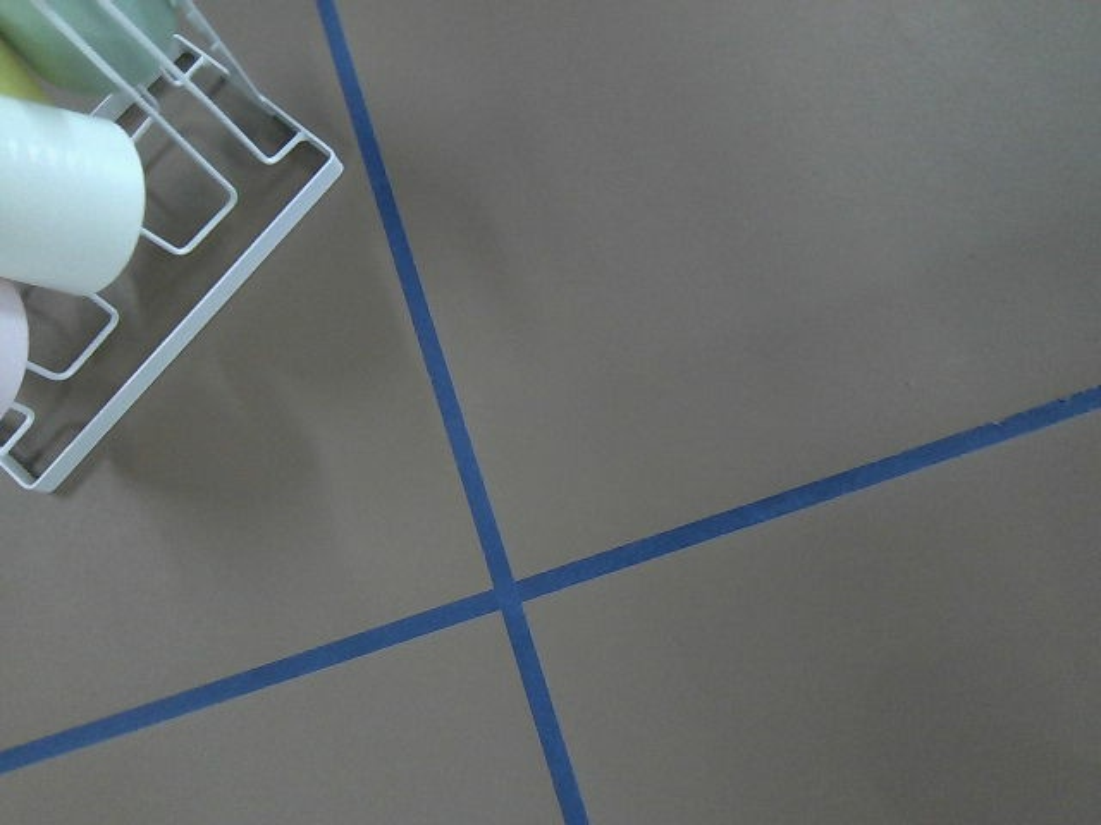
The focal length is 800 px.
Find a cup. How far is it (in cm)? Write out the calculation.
Location: (71, 167)
Edges: (72, 112), (72, 293)
Size in the image = 293 - 112 = 181 px
Physical size ≈ 7.1 cm
Depth = focal length * physical size / size in the image = 800 * 7.1 / 181 = 31.4 cm
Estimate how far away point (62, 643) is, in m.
0.384
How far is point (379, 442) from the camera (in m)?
0.390
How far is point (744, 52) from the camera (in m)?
0.416
